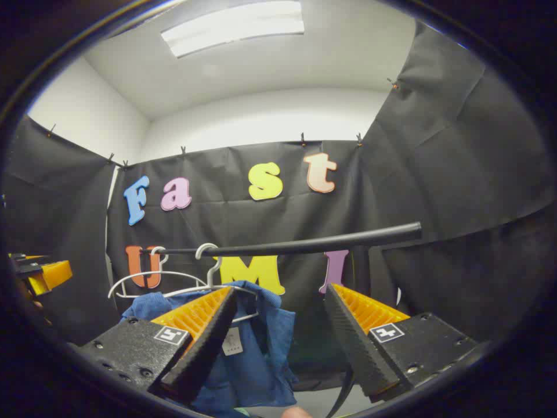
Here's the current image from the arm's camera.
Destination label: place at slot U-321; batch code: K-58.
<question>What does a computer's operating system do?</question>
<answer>It manages the computer's hardware and lets other programs run on it.</answer>
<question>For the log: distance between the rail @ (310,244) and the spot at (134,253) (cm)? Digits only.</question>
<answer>95</answer>
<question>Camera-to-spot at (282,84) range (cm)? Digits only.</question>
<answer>159</answer>
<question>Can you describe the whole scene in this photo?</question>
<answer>A wide, round-edged camera view shows a gripper with two jaws in front of a horizontal bar, with hangers and a garment below it. Behind them, dark sheeting is decorated with large colourful letters. A pale ceiling with a bright light panel is visible above.</answer>
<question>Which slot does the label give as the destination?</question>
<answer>U-321</answer>
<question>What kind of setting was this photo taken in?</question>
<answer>An indoor space enclosed by dark sheeting</answer>
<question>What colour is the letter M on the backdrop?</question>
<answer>Yellow</answer>
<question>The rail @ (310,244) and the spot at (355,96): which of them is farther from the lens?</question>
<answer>spot at (355,96)</answer>
